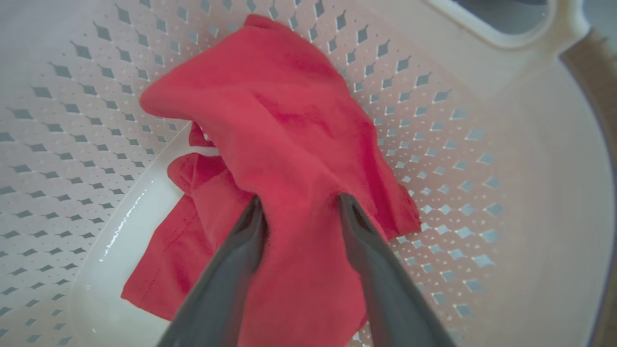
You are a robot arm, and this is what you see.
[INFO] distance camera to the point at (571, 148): 8.0 cm
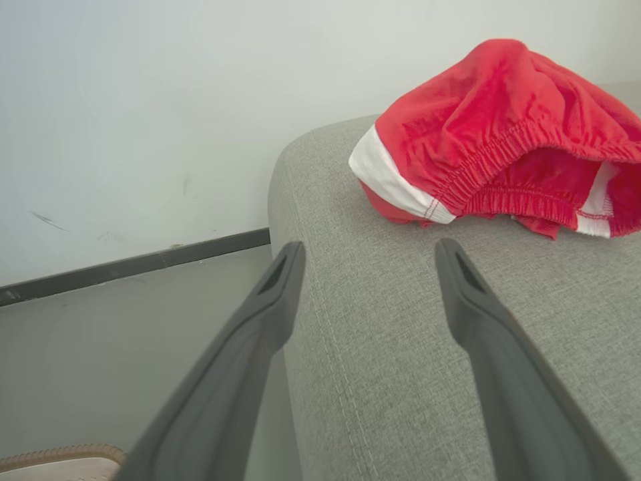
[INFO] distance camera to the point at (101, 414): 54.2 cm
